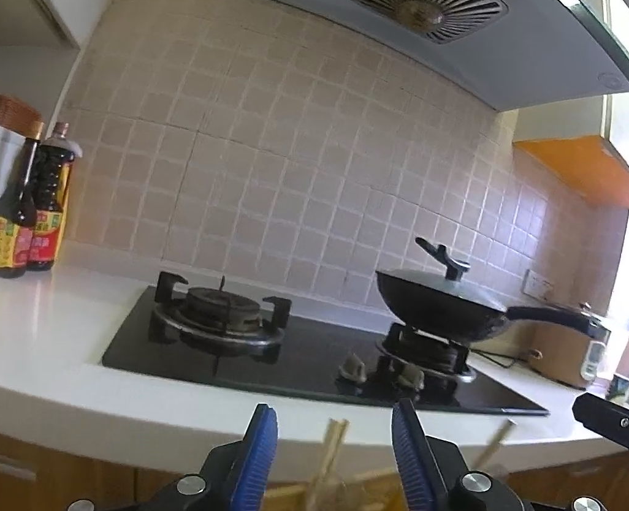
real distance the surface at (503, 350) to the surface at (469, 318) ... 69 centimeters
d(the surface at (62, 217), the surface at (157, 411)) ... 60 centimeters
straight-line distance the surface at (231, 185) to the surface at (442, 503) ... 86 centimeters
